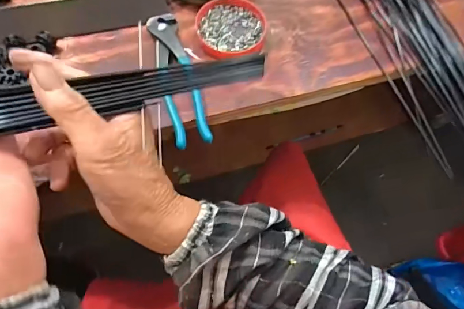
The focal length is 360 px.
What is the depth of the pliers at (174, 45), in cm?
38.6
